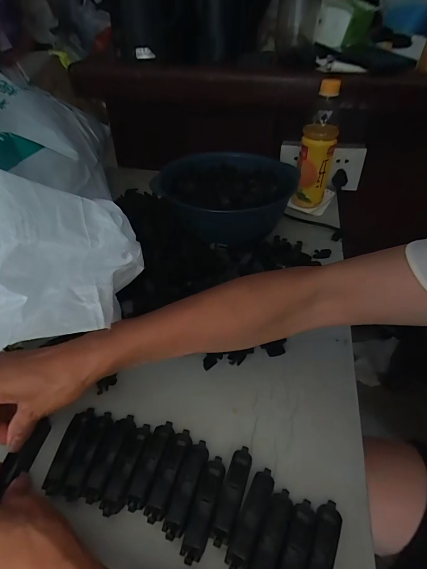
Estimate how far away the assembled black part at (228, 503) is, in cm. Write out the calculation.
Opposite edges: (245, 446), (216, 547)
Actual size: about 8.7 cm
Size in pixels = sqrt((245 - 216)^2 + (547 - 446)^2) = 105 px
Focal length: about 320 px
Distance from the camera = focal length * actual size / size in pixels = 320 * 8.7 / 105 = 26.5 cm
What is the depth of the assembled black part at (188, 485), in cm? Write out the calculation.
Opposite edges: (202, 441), (168, 539)
Actual size: about 8.8 cm
Size in pixels = sqrt((202 - 168)^2 + (539 - 441)^2) = 104 px
Distance from the camera = focal length * actual size / size in pixels = 320 * 8.8 / 104 = 27.1 cm
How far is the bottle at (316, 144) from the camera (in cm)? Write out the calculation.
Opposite edges: (330, 78), (307, 209)
Actual size: about 23.7 cm
Size in pixels = sqrt((330 - 307)^2 + (209 - 78)^2) = 133 px
Distance from the camera = focal length * actual size / size in pixels = 320 * 23.7 / 133 = 57.0 cm
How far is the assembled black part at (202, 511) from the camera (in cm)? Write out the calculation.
Opposite edges: (219, 456), (188, 564)
Actual size: about 9.1 cm
Size in pixels = sqrt((219 - 188)^2 + (564 - 456)^2) = 112 px
Distance from the camera = focal length * actual size / size in pixels = 320 * 9.1 / 112 = 26.0 cm
